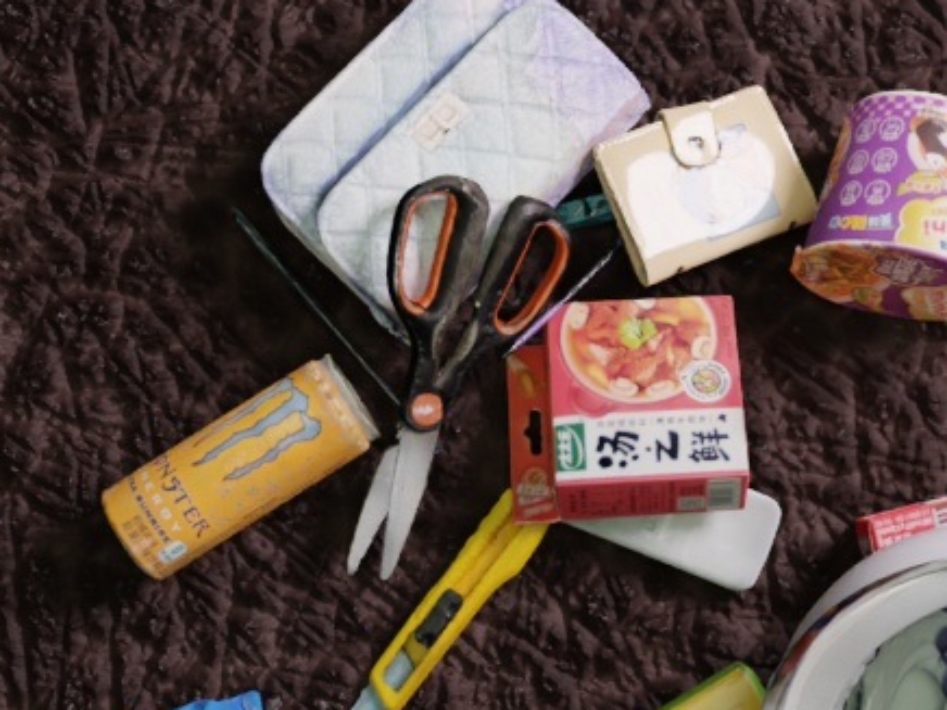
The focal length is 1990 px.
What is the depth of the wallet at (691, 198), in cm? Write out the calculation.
Edge pixels: (613, 216), (792, 143)
Actual size across the view ≈ 10.7 cm
Apparent size = √((792 - 613)² + (216 - 143)²) = 193 px
Depth = focal length × actual size / apparent size = 1990 × 10.7 / 193 = 110.3 cm
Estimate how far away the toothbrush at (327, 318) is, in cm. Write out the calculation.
Edge pixels: (237, 207), (404, 422)
Actual size across the view ≈ 15.2 cm
Apparent size = √((404 - 237)² + (422 - 207)²) = 272 px
Depth = focal length × actual size / apparent size = 1990 × 15.2 / 272 = 111.2 cm
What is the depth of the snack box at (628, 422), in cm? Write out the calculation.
Edge pixels: (507, 408), (743, 408)
Actual size across the view ≈ 12.8 cm
Apparent size = 743 - 507 = 236 px
Depth = focal length × actual size / apparent size = 1990 × 12.8 / 236 = 107.9 cm
